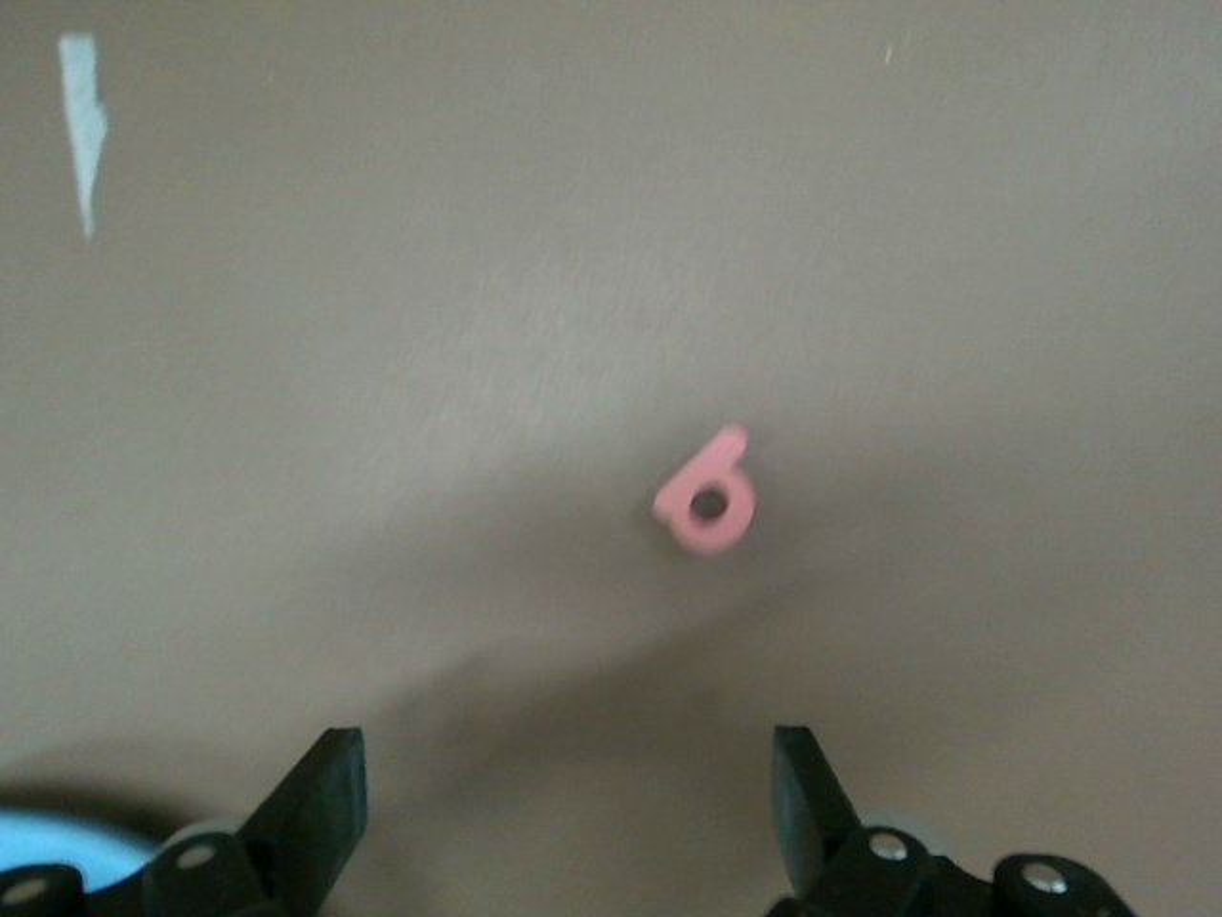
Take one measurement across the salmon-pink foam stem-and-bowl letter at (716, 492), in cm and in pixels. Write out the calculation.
True span ≈ 2.5 cm
Edge pixels: (687, 461), (747, 525)
Span in the image = √((747 − 687)² + (525 − 461)²) = 88 px
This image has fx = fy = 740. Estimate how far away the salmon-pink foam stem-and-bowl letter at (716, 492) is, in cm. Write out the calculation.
Depth = focal length × true span / span in the image = 740 × 2.5 / 88 = 21.0 cm
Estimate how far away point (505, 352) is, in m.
0.213
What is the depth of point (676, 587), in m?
0.216
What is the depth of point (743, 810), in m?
0.218
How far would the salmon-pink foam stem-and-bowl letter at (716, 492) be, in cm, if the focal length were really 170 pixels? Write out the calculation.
Depth = focal length × true span / span in the image = 170 × 2.5 / 88 = 4.8 cm
